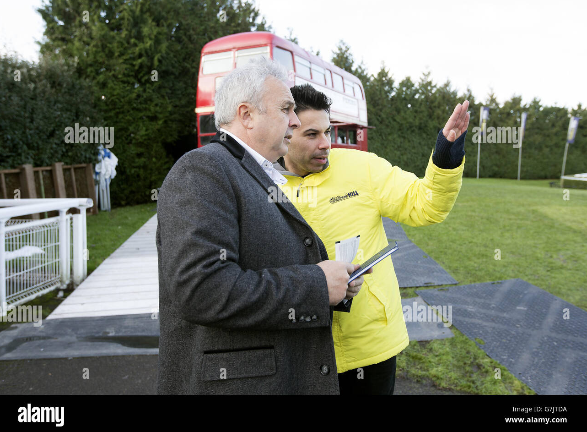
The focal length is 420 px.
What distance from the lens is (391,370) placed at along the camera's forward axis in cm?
196

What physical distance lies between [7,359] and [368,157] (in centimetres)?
341

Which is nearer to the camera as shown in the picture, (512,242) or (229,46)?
(512,242)

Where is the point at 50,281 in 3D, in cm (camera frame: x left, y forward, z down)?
(310, 535, 83)

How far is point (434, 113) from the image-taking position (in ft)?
78.9

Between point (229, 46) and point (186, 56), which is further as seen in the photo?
point (186, 56)

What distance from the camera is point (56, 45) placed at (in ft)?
52.3

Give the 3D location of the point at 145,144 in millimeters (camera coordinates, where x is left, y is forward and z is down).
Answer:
(5517, 15630, -2655)

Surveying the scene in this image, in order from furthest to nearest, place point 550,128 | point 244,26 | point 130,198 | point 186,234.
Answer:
point 550,128 → point 244,26 → point 130,198 → point 186,234

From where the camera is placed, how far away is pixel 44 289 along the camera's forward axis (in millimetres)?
5232

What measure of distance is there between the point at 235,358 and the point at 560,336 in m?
3.51

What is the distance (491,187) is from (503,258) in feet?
40.2

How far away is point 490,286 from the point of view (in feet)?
16.6

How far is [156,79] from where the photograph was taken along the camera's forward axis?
50.3 ft

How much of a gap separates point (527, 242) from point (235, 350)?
7.50 meters

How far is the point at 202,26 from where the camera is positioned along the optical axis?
18113 mm

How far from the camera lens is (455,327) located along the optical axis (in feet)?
13.1

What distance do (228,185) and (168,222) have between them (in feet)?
0.67

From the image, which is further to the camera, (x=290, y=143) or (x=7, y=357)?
(x=7, y=357)

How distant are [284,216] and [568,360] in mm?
3067

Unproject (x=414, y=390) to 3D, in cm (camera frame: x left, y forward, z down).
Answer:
(-88, 304, 126)

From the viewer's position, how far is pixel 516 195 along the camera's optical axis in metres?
14.1

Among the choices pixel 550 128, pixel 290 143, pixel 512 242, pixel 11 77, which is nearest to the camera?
pixel 290 143
